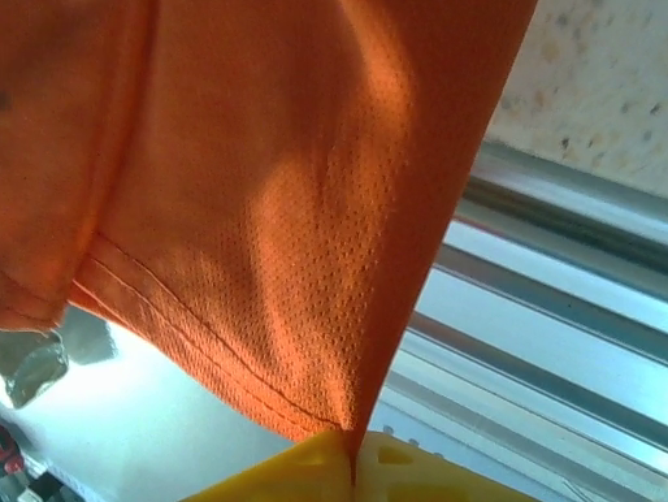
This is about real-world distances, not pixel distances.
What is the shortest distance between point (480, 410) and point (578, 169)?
0.303ft

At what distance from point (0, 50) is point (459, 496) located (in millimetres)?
174

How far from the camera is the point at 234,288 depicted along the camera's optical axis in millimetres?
149

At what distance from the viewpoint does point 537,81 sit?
11.3cm

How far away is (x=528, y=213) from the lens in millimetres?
130

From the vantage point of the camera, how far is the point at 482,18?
0.10 metres

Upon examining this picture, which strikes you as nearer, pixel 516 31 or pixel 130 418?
pixel 516 31

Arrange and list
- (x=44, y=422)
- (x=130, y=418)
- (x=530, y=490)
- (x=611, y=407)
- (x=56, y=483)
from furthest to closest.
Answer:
(x=56, y=483), (x=44, y=422), (x=130, y=418), (x=530, y=490), (x=611, y=407)

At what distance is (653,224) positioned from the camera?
0.12 meters

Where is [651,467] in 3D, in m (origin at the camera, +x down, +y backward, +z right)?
(0.066, -0.148, 0.097)

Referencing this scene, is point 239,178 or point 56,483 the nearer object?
point 239,178

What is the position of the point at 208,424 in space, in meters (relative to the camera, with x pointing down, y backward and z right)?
(0.101, -0.295, -0.073)

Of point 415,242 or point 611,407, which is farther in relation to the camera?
point 611,407

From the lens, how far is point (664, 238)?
11.6cm

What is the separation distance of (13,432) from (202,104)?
592 mm

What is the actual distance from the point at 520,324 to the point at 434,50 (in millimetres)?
84

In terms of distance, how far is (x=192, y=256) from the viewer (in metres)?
0.16

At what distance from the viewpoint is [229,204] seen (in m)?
0.15

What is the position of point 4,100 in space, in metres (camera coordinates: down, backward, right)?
(-0.047, -0.162, -0.103)

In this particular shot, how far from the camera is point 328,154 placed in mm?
125

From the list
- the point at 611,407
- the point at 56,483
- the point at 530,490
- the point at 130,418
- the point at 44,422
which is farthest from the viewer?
the point at 56,483

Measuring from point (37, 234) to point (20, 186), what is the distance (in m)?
0.02

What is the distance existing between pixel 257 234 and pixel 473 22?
0.08 metres
